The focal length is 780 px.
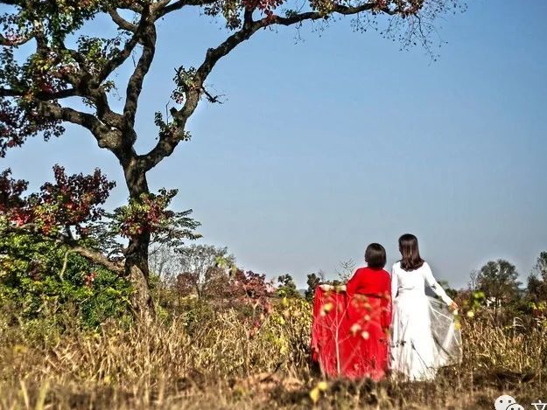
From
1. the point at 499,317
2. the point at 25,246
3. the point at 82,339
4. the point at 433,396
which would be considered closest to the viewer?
the point at 433,396

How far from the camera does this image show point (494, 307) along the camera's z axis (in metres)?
14.6

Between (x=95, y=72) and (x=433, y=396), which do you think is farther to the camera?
(x=95, y=72)

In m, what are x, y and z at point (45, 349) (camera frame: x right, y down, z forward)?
(-2.50, 1.59, 8.50)

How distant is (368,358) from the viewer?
28.3 feet

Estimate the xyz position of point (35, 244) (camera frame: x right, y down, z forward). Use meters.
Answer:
(-5.26, 0.87, 17.01)

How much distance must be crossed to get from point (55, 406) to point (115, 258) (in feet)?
20.8

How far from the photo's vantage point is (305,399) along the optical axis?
679 centimetres

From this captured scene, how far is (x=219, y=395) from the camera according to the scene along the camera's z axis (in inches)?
271

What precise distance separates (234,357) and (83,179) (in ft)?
14.1

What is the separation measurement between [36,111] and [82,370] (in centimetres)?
515

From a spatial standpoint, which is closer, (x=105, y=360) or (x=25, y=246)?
(x=105, y=360)

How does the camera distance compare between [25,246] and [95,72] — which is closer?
[95,72]

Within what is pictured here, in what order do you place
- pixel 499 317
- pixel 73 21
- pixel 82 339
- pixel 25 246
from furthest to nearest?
pixel 25 246, pixel 499 317, pixel 73 21, pixel 82 339

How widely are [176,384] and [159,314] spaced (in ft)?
12.5

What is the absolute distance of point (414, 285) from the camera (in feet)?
29.0

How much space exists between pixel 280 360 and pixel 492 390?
2.35m

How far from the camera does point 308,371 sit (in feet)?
27.2

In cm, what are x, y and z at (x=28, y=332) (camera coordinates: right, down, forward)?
(-286, 149, 901)

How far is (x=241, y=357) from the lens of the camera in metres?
9.12

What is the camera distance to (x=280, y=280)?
9.26m

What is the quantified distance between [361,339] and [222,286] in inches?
196

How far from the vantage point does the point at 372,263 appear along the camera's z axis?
28.7ft
